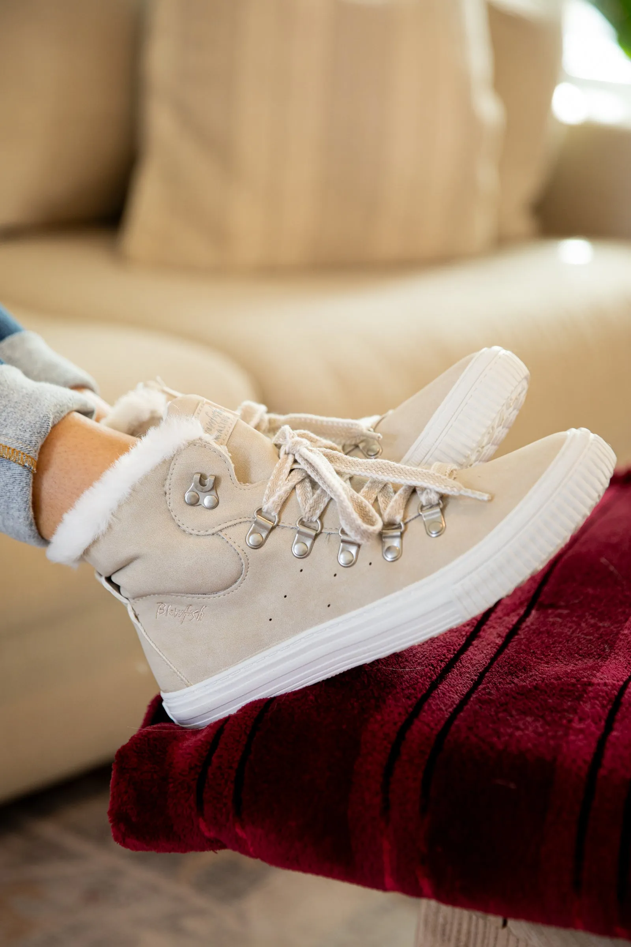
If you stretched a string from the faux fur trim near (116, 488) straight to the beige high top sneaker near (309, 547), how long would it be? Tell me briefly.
10.8 cm
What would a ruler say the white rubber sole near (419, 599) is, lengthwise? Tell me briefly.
It's 26.1 cm long.
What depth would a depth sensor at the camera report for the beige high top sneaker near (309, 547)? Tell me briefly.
The camera is 64.7 cm from the beige high top sneaker near (309, 547).
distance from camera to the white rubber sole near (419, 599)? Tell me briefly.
Roughly 62.8 cm.
